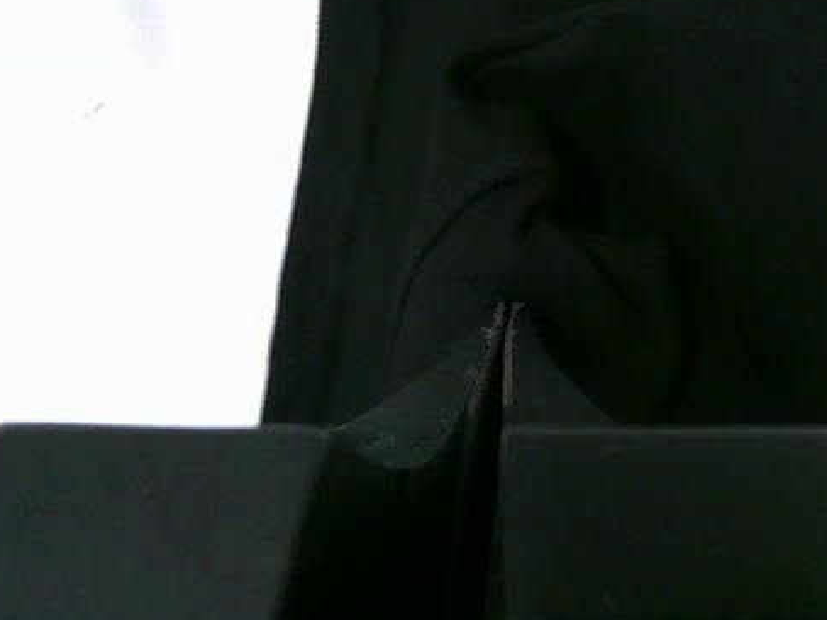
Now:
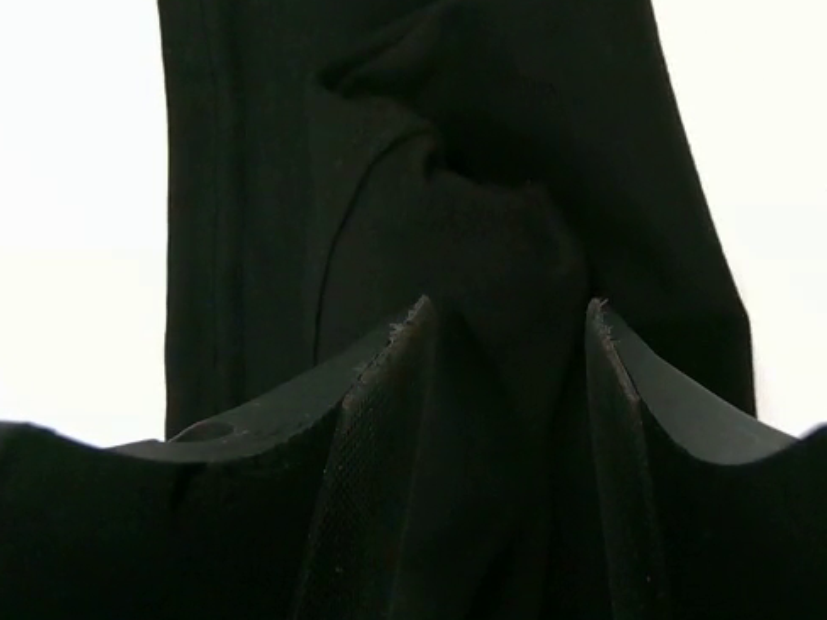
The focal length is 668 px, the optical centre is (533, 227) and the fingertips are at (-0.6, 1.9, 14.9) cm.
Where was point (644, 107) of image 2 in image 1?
[816, 192]
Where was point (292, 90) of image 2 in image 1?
[432, 67]
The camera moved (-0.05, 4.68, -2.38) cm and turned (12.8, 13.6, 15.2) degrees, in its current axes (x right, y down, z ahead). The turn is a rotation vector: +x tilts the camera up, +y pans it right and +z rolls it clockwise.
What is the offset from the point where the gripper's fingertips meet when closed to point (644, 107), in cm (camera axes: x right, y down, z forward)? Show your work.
In image 1: (816, 192)
Lens distortion: small
Corrected for the turn = (816, 192) rotated by (-12.8, -13.6, -15.2) degrees = (646, 290)
Shift in y = 290 - 107 = 183 px
Pixels from centre = 290 - 227 = 63 px
Depth = (focal length · move down - pixels from centre · move ahead) / shift = (668 · 4.68 - 63 · (-2.38)) / 183 = (3126.24 - (-149.94)) / 183 = 3276.18 / 183 = 17.9 cm
Right of the camera = (x - centre x) · depth / focal length = (644 - 533) · 17.9 / 668 = 3.0 cm
Down from the camera = (y - centre y) · depth / focal length = (107 - 227) · 17.9 / 668 = -3.2 cm
Offset = (right, down, depth) - fingertips = (3.0, -3.2, 17.9) - (-0.6, 1.9, 14.9) = (3.6, -5.1, 3.0) cm
Is that point where the fingertips would close? no
